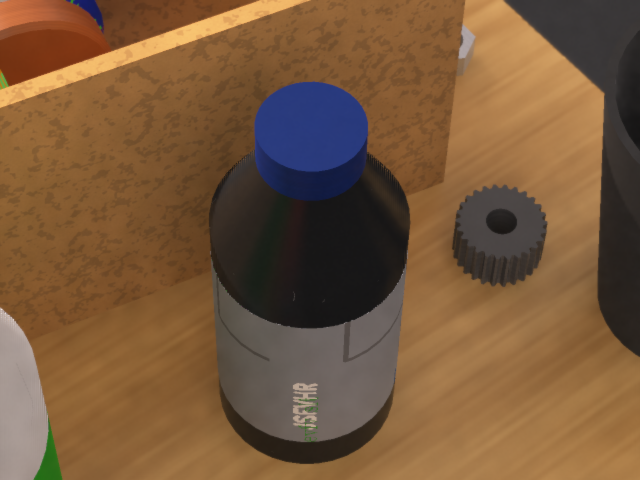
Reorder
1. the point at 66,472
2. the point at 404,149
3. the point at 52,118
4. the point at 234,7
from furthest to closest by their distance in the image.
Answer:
the point at 234,7, the point at 404,149, the point at 66,472, the point at 52,118

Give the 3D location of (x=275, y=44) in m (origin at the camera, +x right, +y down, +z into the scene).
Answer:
(-0.013, -0.058, 0.538)

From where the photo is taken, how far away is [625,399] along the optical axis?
59.3 cm

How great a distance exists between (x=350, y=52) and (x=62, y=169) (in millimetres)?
95

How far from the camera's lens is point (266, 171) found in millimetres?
481

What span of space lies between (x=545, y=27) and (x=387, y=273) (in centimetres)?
133.3

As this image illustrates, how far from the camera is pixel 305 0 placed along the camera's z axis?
529 mm

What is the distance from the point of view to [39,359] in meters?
0.598

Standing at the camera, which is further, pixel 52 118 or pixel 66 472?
pixel 66 472

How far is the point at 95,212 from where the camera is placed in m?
0.563

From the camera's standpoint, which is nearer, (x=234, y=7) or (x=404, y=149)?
(x=404, y=149)

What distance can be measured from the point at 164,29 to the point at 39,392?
0.264m

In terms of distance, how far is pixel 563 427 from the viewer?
58.7 cm

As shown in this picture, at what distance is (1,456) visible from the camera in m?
0.423

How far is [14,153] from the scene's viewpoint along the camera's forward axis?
1.716 ft

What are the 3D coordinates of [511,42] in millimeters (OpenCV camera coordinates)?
(71, -73, 678)

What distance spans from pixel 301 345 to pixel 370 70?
0.327 feet
